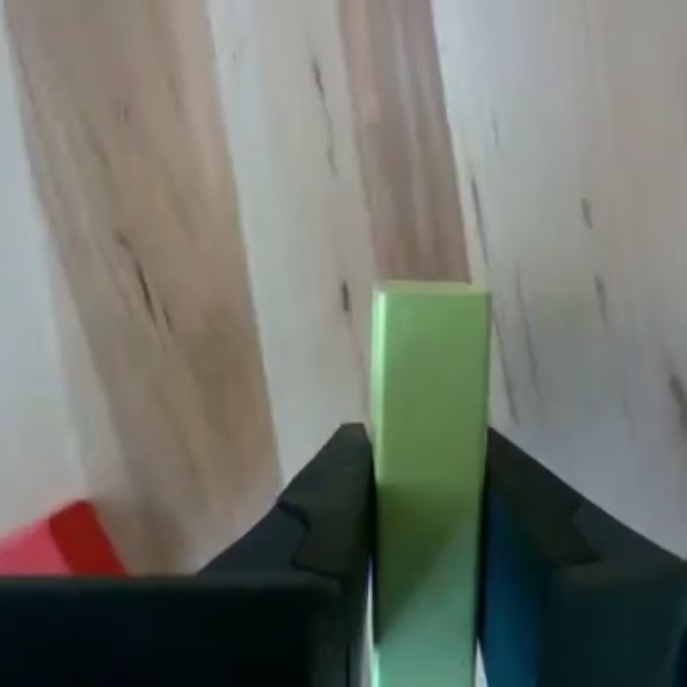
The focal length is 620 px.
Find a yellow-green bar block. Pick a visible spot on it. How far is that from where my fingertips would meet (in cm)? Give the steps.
Where the fingertips would meet: at (416, 457), depth ≈ 11.0 cm
Yellow-green bar block: at (428, 315), depth ≈ 7.8 cm
Ahead = object depth − fingertip depth = 7.8 − 11.0 = -3.2 cm
Right of the fingertips ≈ -0.1 cm
Down from the fingertips ≈ -2.3 cm
Distance = √(ahead² + right² + down²) = √((-3.2)² + (-0.1)² + (-2.3)²) = 3.9 cm
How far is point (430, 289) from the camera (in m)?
0.080
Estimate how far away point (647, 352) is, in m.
0.126
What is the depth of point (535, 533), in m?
0.067
